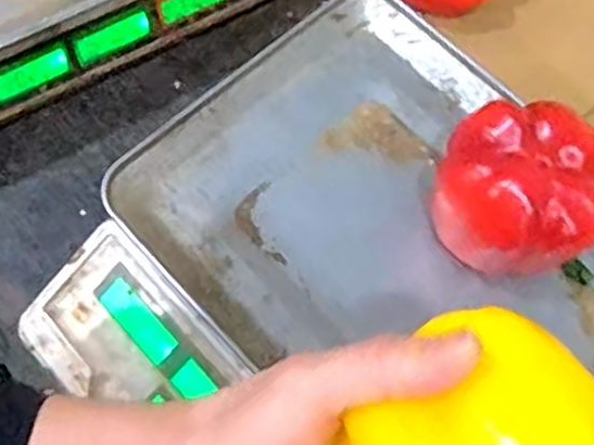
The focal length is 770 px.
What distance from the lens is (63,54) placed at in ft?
1.805

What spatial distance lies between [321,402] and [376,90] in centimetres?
30.0

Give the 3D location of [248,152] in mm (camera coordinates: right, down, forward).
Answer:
(-32, -44, 479)

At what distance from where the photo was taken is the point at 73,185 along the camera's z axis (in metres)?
0.572

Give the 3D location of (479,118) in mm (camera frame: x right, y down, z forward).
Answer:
(98, -57, 433)

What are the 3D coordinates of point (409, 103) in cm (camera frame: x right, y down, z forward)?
(7.2, -7.8, 50.8)

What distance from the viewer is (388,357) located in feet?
0.788

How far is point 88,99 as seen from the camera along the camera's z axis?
0.599 meters

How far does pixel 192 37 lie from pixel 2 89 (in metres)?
0.160

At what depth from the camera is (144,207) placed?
45.0 centimetres

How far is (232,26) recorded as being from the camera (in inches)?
25.10

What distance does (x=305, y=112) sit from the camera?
1.629 feet

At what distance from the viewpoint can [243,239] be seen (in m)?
0.458

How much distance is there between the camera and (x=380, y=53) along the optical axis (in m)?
0.518
